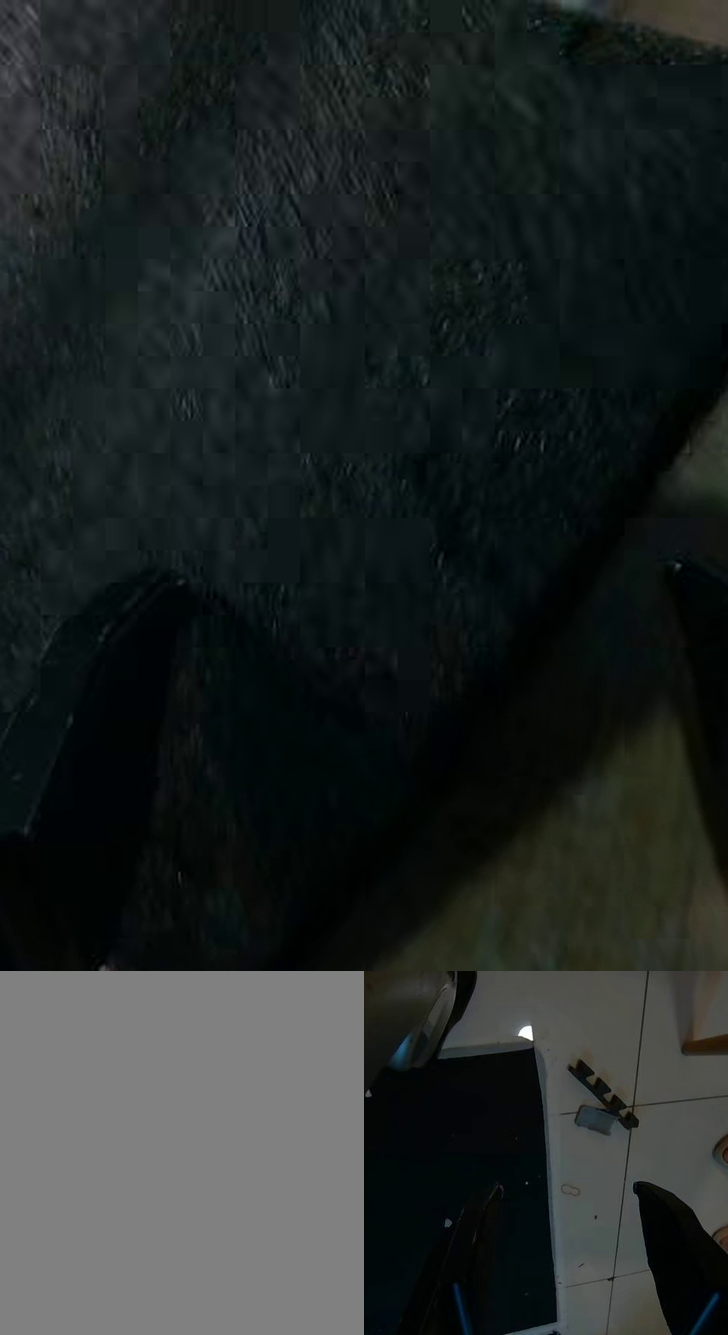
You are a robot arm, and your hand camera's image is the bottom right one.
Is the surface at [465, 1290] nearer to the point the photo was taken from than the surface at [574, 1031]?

Yes

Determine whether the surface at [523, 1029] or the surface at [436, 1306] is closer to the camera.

It looks like the surface at [436, 1306] is nearer.

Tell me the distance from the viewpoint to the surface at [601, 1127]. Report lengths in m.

Close to 0.676 m.

